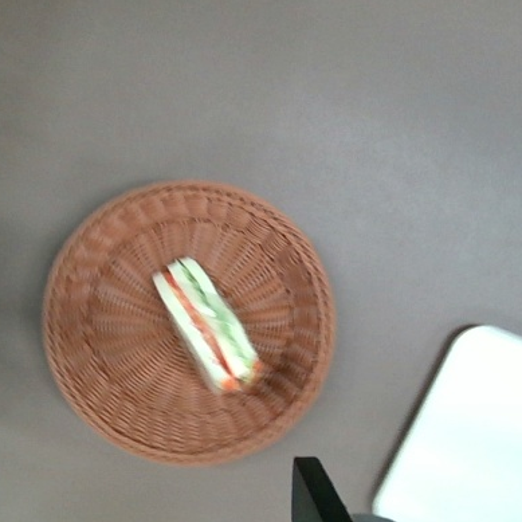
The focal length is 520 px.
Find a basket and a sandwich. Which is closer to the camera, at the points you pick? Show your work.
Basket: pixel (106, 368), depth ≈ 57.1 cm
Sandwich: pixel (207, 325), depth ≈ 49.0 cm
Depths: 49.0 < 57.1
Answer: sandwich
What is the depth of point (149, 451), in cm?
54.3
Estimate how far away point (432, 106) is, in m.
0.539
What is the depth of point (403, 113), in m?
0.540
